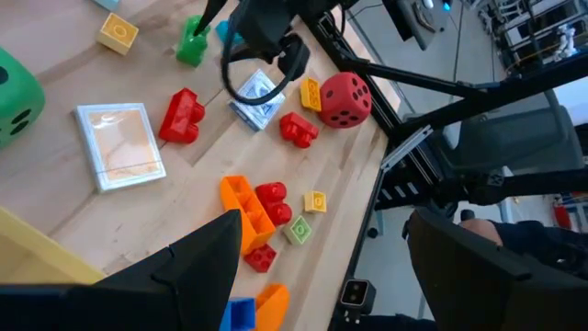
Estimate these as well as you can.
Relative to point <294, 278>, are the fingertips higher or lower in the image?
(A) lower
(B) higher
B
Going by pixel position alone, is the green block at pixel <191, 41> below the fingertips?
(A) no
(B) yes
A
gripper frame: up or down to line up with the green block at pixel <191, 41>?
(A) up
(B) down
A
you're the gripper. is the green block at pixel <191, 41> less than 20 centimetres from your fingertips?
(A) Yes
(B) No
B
